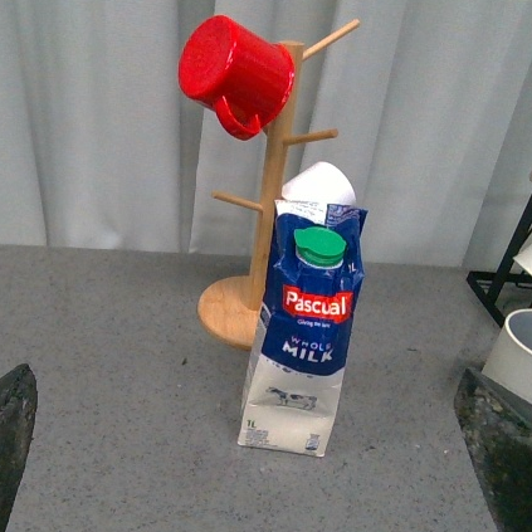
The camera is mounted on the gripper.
the red mug at (234, 68) distance (gripper tips) ... 0.329 metres
